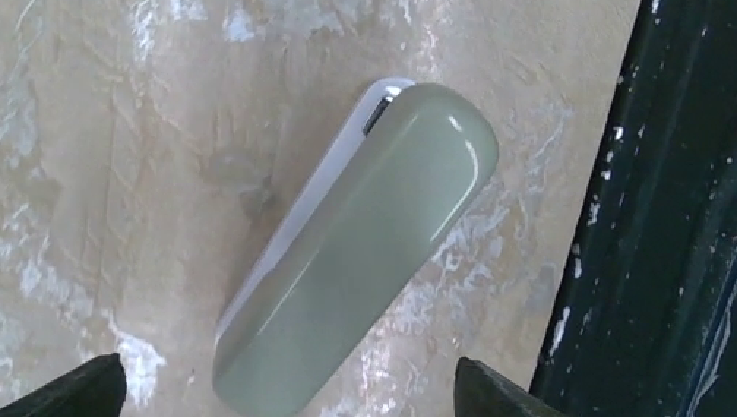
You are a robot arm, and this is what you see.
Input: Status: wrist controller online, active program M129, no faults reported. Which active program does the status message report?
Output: Program M129
Input: distance pixel (101, 135) and the stapler at (357, 250)
Output: 0.087 m
Input: What's the camera depth reading for the spot at (717, 207)?
Output: 0.229 m
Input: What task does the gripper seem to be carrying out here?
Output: It seems to be lining up over an object on a surface, probably to pick it up.
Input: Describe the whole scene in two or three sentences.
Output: A pale green stapler with a whitish base lies diagonally on a worn beige surface with patchy white marks. A dark, scuffed strip runs down the right side of the view. Two dark gripper tips poke in at the bottom edge.
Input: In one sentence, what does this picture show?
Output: It shows a sage-green stapler resting on a scuffed beige surface, seen from above with dark gripper tips at the bottom.
